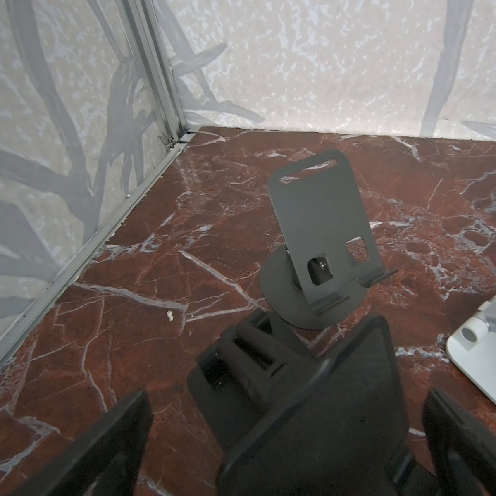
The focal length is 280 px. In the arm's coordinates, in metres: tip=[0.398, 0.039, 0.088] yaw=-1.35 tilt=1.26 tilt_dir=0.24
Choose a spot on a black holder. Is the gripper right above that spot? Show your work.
Black holder: pixel (314, 277)
Spot straight below the gripper: (292, 461)
Error right in the image ≈ 0.017 m
Error up in the image ≈ 0.082 m
Image right, in the arm's axes = (cos(yaw), sin(yaw)) = (cos(-1.35), sin(-1.35)) = (0.219, -0.976)
Image up, in the arm's axes = (-sin(yaw), cos(yaw)) = (0.976, 0.219)
Move = error right × image right + error up × image up = 0.017 × (0.219, -0.976) + 0.082 × (0.976, 0.219) = (0.084, 0.001) m
Target = tip + move = (0.398, 0.039) + (0.084, 0.001) = (0.482, 0.040) m
Distance to move = √(0.084² + 0.001²) = 0.084 m
Lined up (within 0.02 m)? 0.084 ≥ 0.02, so no
